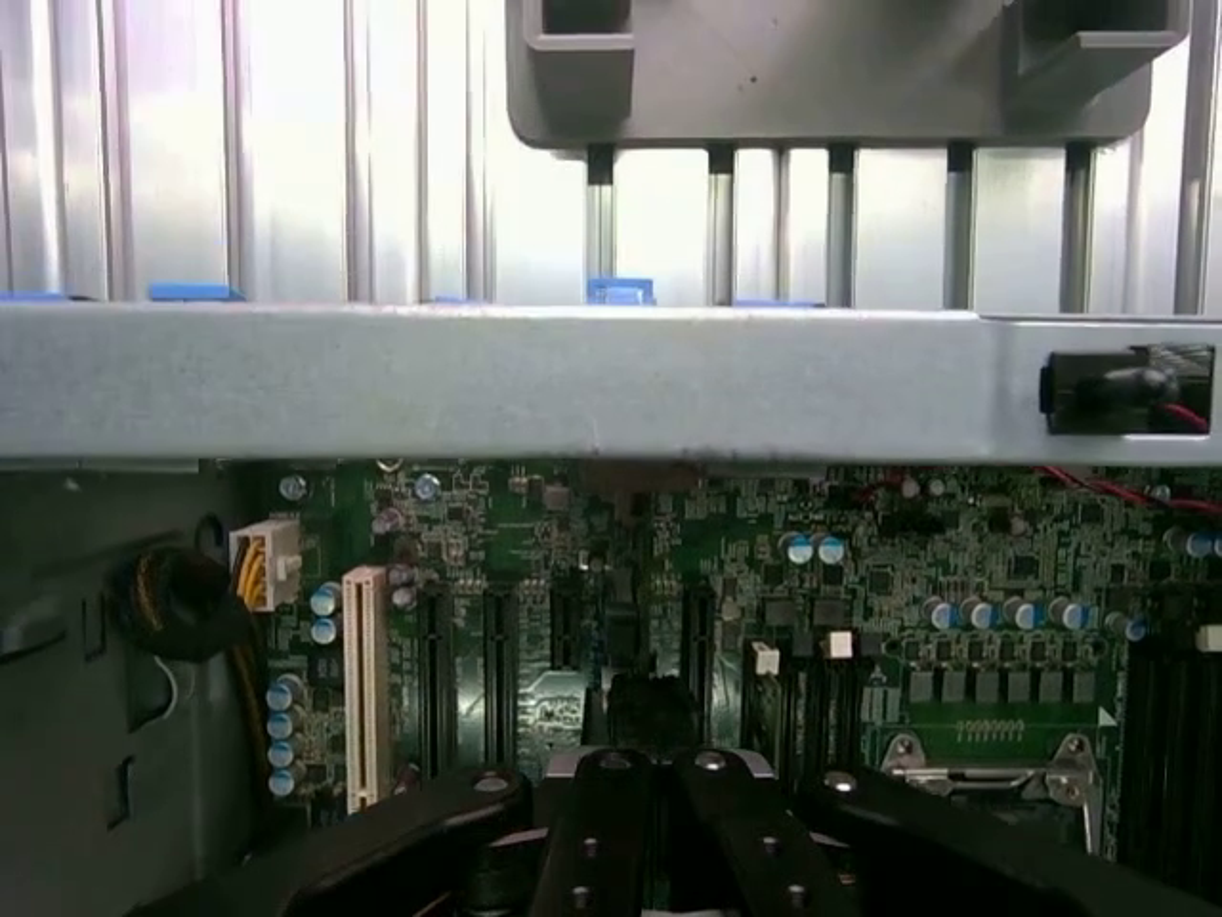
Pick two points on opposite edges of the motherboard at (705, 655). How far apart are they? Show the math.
Physical size ≈ 27.2 cm
Edges: (268, 647), (1126, 663)
Size in the image = √((1126 - 268)² + (663 - 647)²) = 858 px
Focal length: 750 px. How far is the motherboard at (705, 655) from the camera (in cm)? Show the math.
Depth = focal length × physical size / size in the image = 750 × 27.2 / 858 = 23.8 cm
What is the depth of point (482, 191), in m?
0.244
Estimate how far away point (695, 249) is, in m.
0.247
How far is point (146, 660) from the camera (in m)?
0.187
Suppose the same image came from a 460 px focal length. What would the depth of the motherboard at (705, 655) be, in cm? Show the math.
Depth = focal length × physical size / size in the image = 460 × 27.2 / 858 = 14.6 cm
